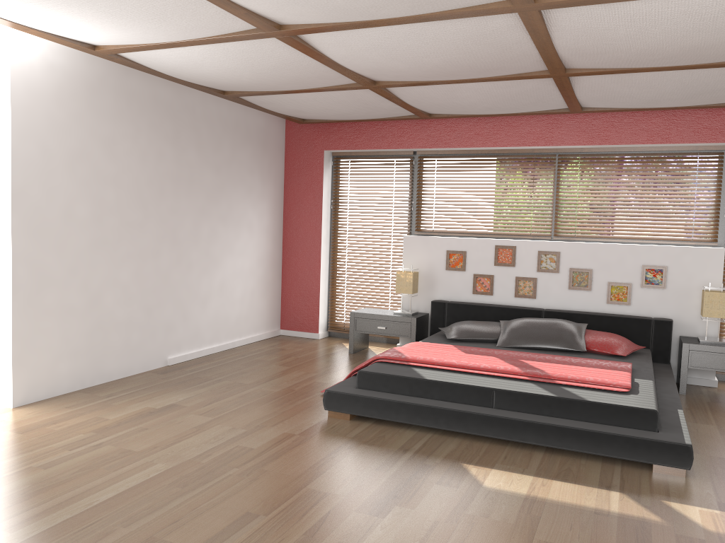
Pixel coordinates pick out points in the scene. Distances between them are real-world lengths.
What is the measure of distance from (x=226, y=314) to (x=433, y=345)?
229cm

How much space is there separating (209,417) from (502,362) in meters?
2.03

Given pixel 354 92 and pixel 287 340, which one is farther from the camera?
pixel 287 340

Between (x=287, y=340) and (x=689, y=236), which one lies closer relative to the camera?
(x=689, y=236)

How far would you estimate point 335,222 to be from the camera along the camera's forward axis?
7.14 m

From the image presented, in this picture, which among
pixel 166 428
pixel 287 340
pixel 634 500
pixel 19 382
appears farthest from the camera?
pixel 287 340

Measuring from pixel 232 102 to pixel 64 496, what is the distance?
13.9ft

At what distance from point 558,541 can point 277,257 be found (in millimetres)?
4996

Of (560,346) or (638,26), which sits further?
(560,346)

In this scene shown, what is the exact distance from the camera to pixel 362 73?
14.8 feet

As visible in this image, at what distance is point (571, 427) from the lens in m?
3.55

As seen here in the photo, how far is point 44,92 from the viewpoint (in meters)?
4.23

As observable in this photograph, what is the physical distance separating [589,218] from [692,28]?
2982 mm

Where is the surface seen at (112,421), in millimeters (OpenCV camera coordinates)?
(-1572, 945, 3942)

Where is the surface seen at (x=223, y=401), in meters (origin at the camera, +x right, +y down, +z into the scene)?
(-0.99, 0.93, 4.48)

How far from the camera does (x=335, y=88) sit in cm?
495

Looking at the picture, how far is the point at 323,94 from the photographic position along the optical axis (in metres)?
5.20

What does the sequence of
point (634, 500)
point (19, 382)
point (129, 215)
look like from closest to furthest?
point (634, 500)
point (19, 382)
point (129, 215)

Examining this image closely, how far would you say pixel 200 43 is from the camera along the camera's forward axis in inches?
151

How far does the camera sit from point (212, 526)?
263 centimetres

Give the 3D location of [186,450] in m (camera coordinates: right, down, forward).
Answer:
(-0.98, 1.00, 3.49)

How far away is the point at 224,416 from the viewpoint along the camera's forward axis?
13.6 ft

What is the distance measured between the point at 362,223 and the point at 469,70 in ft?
9.81
